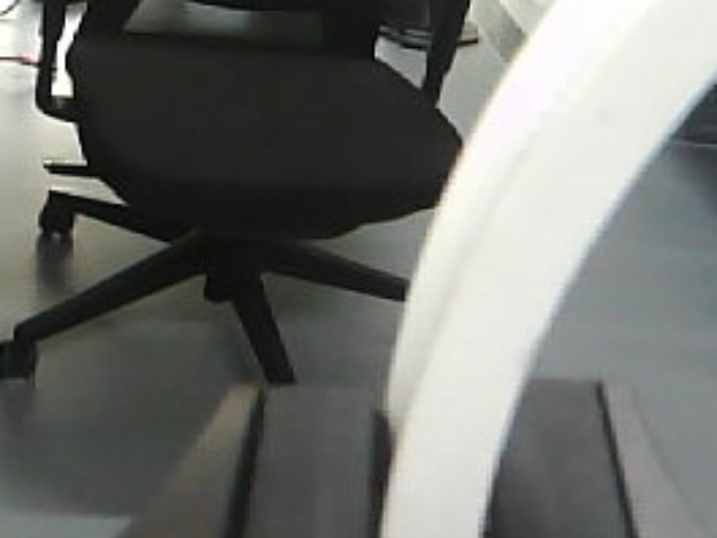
Compute the depth of the point at 514,69 in camera coordinates. Measure in m. A rough figure will do. Answer in a sentence.
Relative to the camera, the point at 514,69 sits at a depth of 0.1 meters.
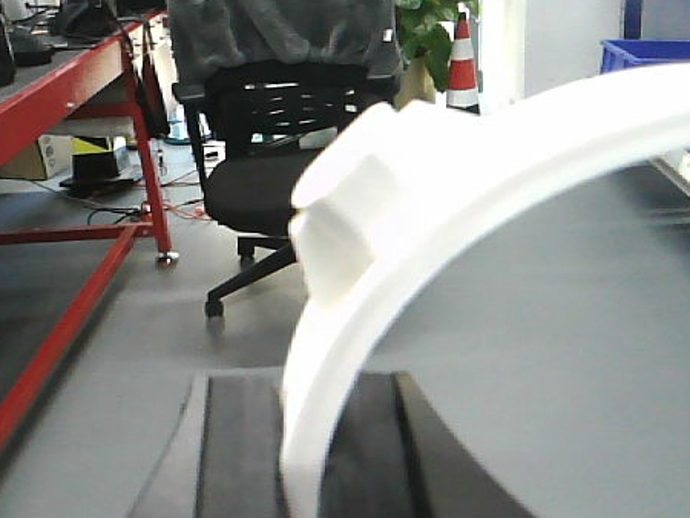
Compute the depth of the point at 115,380 in camera coordinates. Measure in m. A rough figure will do. Answer in a sentence.
Relative to the camera, the point at 115,380 sits at a depth of 2.0 meters.
